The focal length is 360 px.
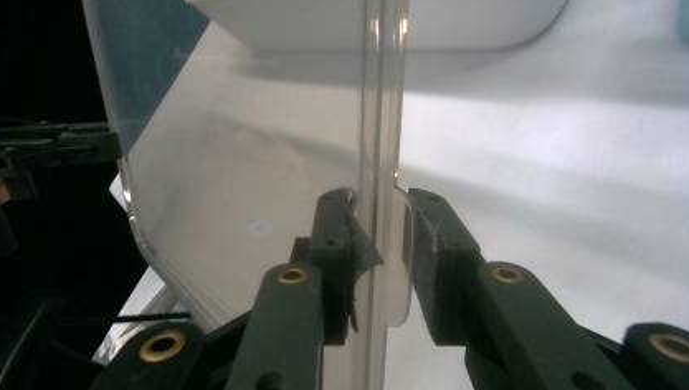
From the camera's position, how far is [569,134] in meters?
0.166

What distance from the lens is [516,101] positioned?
0.186 m

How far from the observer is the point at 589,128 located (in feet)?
0.530

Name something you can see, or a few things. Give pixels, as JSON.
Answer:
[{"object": "lid", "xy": [261, 161]}]

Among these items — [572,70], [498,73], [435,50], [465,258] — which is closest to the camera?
[465,258]

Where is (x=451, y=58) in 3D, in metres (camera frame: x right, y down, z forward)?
(0.066, -0.083, 0.218)

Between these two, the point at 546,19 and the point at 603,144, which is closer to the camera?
the point at 603,144

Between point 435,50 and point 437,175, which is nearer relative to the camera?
point 437,175

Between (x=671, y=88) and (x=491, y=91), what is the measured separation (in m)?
0.074

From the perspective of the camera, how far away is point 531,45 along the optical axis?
0.631ft

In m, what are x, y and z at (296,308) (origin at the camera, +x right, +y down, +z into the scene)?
(-0.008, 0.020, 0.062)

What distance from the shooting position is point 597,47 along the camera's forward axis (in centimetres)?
17.2

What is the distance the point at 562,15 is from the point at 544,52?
23 mm

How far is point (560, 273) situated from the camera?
0.487 ft

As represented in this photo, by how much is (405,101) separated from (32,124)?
0.329 m

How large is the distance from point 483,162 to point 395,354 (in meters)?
0.106

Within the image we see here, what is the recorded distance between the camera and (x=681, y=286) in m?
0.127

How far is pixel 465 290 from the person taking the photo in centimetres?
7.7
